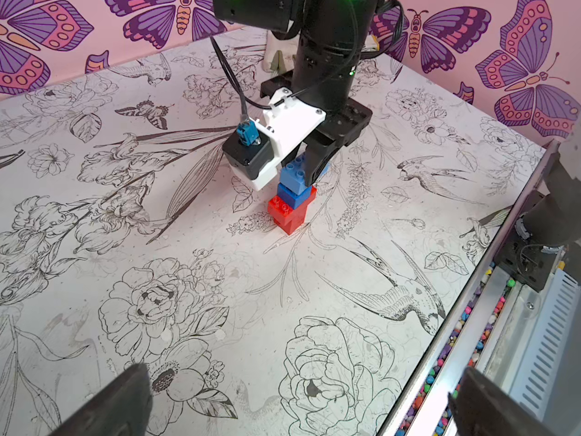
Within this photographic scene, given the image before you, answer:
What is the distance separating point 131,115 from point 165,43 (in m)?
0.25

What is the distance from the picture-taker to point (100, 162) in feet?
1.55

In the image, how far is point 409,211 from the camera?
48.5 centimetres

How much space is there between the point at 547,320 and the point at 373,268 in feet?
0.79

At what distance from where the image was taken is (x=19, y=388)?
309 mm

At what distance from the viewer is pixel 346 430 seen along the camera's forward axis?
317 mm

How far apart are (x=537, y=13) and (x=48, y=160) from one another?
2.893ft

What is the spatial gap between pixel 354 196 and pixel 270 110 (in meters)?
0.26

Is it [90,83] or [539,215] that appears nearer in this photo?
[539,215]

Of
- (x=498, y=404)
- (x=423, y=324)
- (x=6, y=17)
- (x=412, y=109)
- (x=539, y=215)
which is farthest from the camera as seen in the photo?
(x=412, y=109)

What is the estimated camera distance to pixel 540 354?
0.38 m

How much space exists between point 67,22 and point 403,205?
2.128 ft

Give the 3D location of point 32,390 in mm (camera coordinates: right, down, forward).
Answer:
(-243, 152, 310)

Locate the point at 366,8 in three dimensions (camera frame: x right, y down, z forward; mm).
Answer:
(59, -152, 232)

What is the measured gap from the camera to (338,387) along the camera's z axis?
1.108 feet

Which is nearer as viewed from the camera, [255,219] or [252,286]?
[252,286]

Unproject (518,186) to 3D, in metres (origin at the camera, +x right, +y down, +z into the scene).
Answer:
(0.422, -0.055, 0.550)

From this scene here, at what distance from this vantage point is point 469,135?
621 millimetres

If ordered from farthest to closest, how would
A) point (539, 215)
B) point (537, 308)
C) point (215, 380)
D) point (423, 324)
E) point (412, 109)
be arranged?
point (412, 109)
point (539, 215)
point (537, 308)
point (423, 324)
point (215, 380)

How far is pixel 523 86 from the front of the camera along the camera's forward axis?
635 millimetres

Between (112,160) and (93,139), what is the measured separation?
57mm

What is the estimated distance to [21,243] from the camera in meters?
0.39
